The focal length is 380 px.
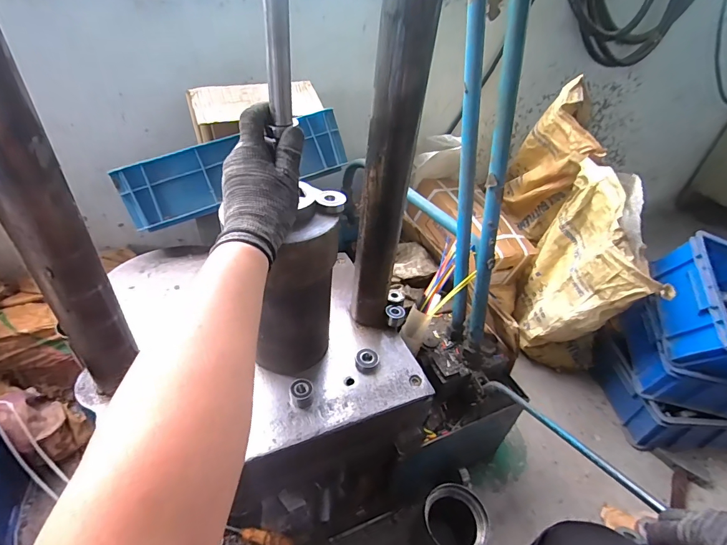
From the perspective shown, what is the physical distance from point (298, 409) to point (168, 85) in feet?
2.602

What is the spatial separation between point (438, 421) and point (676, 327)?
64.9 cm

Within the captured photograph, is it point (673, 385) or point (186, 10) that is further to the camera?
point (673, 385)

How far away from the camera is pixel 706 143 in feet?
7.041

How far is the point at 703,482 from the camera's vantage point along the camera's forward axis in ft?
3.254

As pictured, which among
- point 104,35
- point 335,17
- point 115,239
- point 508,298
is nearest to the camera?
point 104,35

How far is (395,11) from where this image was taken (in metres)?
0.398

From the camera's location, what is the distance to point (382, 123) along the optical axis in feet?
1.556

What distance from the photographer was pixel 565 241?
104.2 centimetres

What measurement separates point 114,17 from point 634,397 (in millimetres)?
1538

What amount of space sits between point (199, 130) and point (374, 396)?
0.616 meters

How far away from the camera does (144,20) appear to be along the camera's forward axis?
799 mm

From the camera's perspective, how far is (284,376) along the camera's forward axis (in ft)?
1.931

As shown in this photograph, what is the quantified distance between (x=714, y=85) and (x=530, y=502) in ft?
6.731

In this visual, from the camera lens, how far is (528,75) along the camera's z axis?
4.340ft

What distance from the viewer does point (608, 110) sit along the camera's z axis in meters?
1.593

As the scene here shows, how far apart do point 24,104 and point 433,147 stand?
3.281 feet

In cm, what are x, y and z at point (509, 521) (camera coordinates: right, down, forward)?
(33.2, 56.5, 87.1)

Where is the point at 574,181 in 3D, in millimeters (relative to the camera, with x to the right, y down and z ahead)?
(561, -241, 1021)

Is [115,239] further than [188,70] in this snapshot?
Yes

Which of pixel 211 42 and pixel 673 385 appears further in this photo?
pixel 673 385

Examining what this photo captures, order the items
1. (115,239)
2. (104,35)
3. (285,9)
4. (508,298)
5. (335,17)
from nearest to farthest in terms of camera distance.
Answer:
1. (285,9)
2. (104,35)
3. (335,17)
4. (115,239)
5. (508,298)

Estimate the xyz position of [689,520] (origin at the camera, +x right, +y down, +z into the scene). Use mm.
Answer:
(296, 226, 349)
